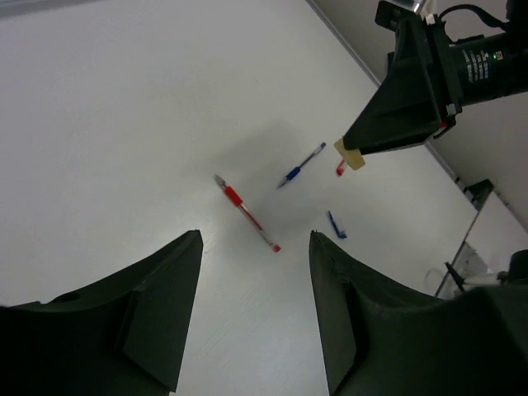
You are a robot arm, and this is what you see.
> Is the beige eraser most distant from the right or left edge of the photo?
Left.
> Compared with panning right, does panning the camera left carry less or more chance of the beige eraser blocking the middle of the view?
Less.
